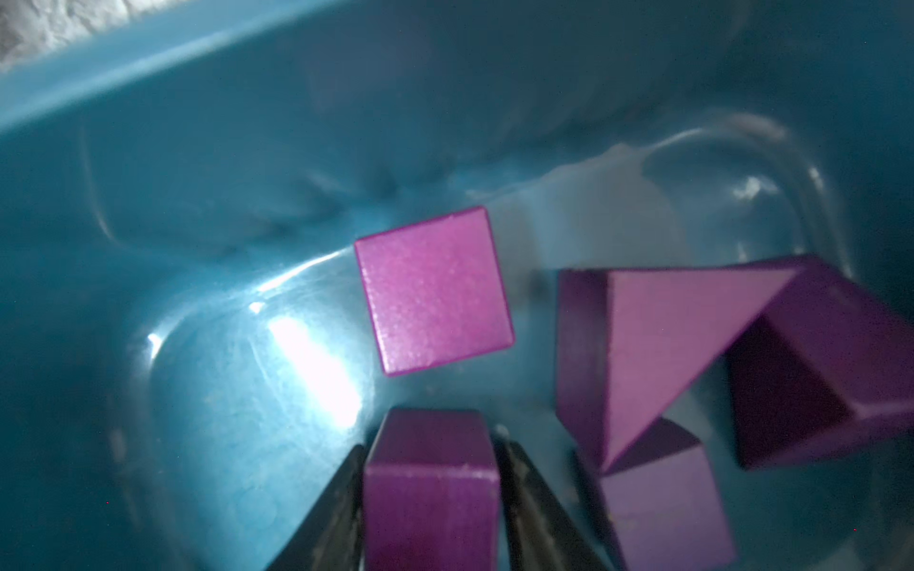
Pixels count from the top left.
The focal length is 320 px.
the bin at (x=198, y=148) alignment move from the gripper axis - left by 41 mm / up by 83 mm
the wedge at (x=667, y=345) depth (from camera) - 65 mm
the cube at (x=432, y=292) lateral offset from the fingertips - left by 2 mm
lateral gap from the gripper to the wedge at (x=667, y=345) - right by 46 mm
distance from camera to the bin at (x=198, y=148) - 53 mm
